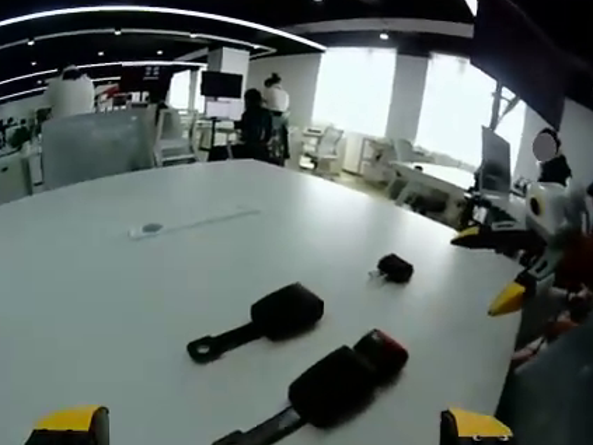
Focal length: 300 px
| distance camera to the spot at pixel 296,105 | 5.61 metres |
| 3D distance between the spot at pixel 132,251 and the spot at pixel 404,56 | 5.23 metres |
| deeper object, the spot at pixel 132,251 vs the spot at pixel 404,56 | The spot at pixel 404,56 |
